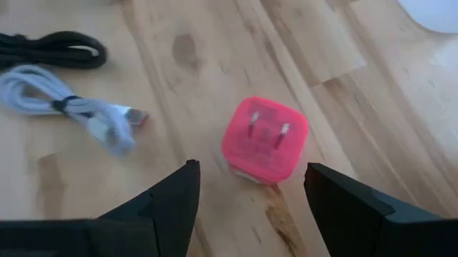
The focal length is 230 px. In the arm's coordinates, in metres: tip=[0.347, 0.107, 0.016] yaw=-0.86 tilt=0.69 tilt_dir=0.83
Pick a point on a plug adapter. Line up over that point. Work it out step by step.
Plug adapter: at (265, 140)
Going straight down, the gripper lands at: (255, 170)
Offset right in the picture ~ 0.005 m
Offset up in the picture ~ 0.015 m
Picture right, in the arm's axes = (cos(yaw), sin(yaw)) = (cos(-0.86), sin(-0.86)) = (0.652, -0.758)
Picture up, in the arm's axes = (-sin(yaw), cos(yaw)) = (0.758, 0.652)
Move = offset right * picture right + offset up * picture up = 0.005 * (0.652, -0.758) + 0.015 * (0.758, 0.652) = (0.015, 0.006) m
New position = tip + move = (0.347, 0.107) + (0.015, 0.006) = (0.362, 0.113) m
Distance to move = sqrt(0.015**2 + 0.006**2) = 0.016 m
Lined up before moving (within 0.02 m)? 0.016 < 0.02, so yes
